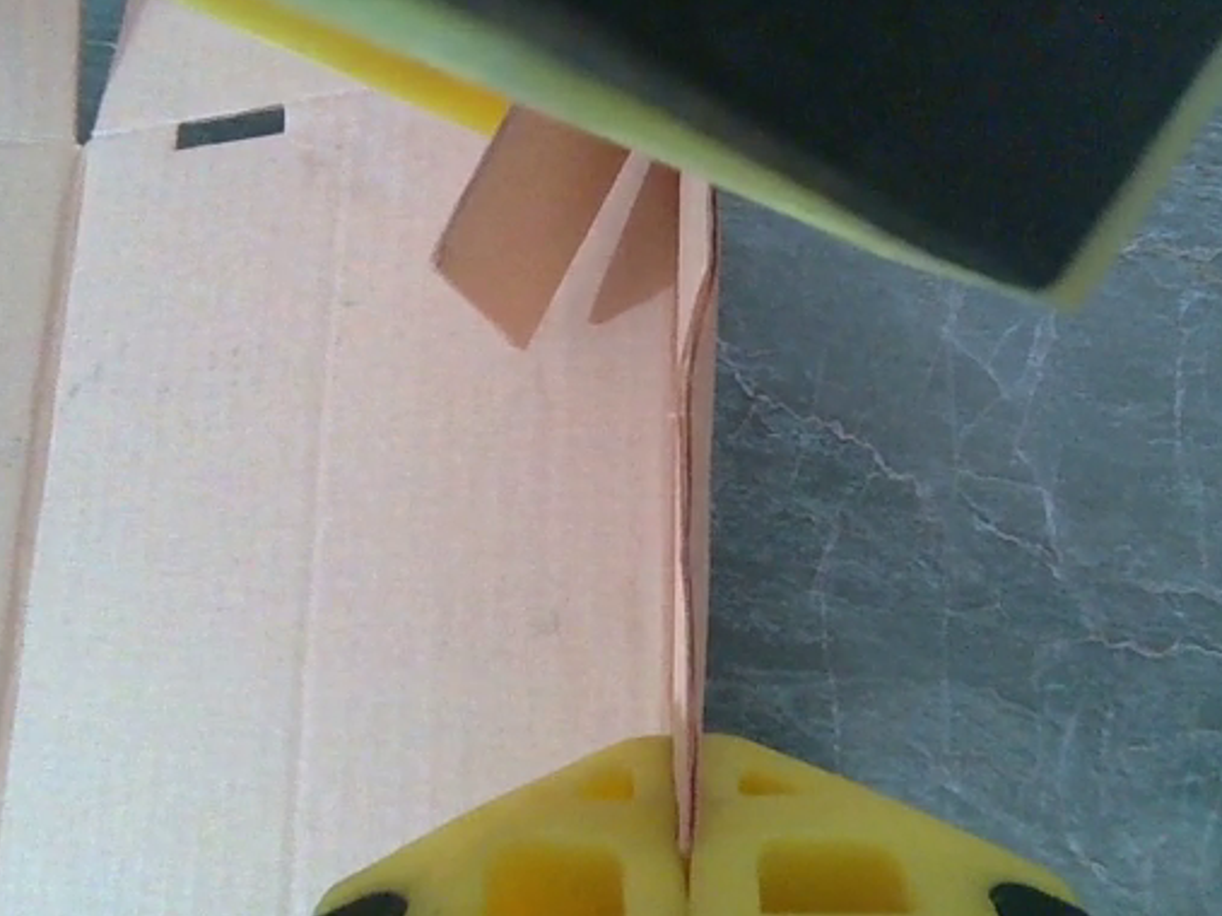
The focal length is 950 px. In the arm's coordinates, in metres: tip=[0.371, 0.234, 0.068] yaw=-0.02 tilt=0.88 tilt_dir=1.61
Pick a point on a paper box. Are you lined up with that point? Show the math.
Paper box: pixel (307, 531)
Spot straight below the gripper: (713, 804)
Gap right in the picture: about -0.052 m
Gap up in the picture: about 0.032 m
Picture right, in the arm's axes = (cos(yaw), sin(yaw)) = (cos(-0.02), sin(-0.02)) = (1.000, -0.020)
Picture up, in the arm's axes = (-sin(yaw), cos(yaw)) = (0.020, 1.000)
Move = gap right * picture right + gap up * picture up = -0.052 * (1.000, -0.020) + 0.032 * (0.020, 1.000) = (-0.051, 0.033) m
Target = tip + move = (0.371, 0.234) + (-0.051, 0.033) = (0.320, 0.267) m
Distance to move = sqrt((-0.051)^2 + 0.033^2) = 0.061 m
Lined up (within 0.02 m)? 0.061 >= 0.02, so no
